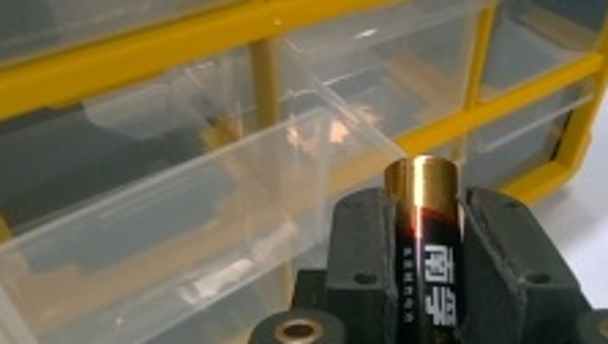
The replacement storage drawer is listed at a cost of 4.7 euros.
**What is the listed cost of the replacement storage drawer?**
4.7 euros.

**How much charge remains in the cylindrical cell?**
The remaining charge cannot be determined from the photo.

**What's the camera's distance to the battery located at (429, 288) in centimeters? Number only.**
9

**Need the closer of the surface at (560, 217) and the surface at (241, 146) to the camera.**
surface at (241, 146)

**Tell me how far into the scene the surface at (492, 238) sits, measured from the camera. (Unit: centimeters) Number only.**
8

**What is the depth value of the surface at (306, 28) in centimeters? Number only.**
23

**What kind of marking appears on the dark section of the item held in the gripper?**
It bears light-coloured Chinese characters.

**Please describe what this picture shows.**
A dark gripper holds a black and gold battery upright in front of a yellow-framed storage cabinet with an open transparent drawer.

